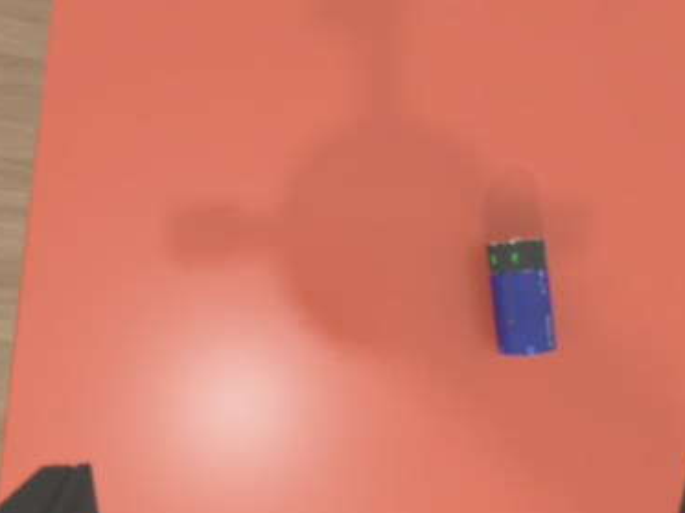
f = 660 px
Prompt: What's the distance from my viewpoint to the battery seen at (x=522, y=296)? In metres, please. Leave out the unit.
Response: 0.283

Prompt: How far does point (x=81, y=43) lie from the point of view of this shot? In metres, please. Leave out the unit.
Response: 0.291

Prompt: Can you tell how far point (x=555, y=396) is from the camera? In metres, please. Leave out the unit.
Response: 0.311

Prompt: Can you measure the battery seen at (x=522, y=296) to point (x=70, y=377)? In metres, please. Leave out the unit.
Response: 0.199

